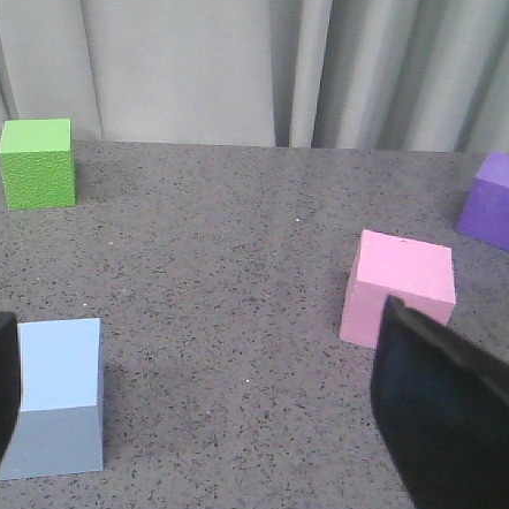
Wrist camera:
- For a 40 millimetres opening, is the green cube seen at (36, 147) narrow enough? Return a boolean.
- false
